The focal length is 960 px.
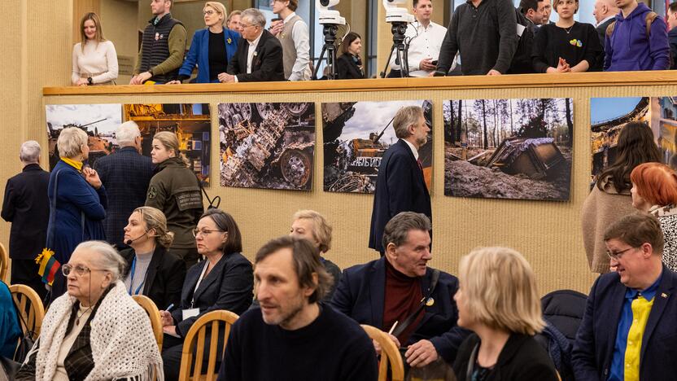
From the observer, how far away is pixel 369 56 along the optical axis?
16.5m

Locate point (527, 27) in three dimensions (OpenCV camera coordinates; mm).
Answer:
(1375, -1186, 6945)

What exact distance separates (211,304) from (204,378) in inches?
26.1

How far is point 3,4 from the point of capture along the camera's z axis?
884 centimetres

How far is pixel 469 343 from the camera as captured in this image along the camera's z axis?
3090 millimetres

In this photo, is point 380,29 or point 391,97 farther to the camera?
point 380,29

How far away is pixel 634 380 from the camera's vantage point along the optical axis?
147 inches

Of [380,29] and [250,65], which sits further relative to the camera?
[380,29]

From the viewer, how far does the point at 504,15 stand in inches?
261

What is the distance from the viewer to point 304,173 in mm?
7023

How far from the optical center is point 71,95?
877 centimetres

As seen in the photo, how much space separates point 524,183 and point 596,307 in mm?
2158

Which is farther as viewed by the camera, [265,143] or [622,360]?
[265,143]

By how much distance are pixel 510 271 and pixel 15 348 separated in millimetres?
2931

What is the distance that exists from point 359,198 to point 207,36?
8.75 feet

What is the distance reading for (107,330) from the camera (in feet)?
13.8

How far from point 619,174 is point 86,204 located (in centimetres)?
375

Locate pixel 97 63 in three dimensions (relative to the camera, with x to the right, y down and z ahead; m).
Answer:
(-2.29, -1.21, 9.07)

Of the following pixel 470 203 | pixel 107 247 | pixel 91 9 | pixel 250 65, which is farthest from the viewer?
pixel 91 9

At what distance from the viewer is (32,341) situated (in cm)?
504

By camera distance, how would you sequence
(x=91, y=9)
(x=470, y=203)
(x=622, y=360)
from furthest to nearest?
1. (x=91, y=9)
2. (x=470, y=203)
3. (x=622, y=360)

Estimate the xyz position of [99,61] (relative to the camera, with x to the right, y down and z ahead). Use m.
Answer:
(-2.27, -1.22, 9.06)

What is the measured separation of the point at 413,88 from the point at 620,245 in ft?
9.71
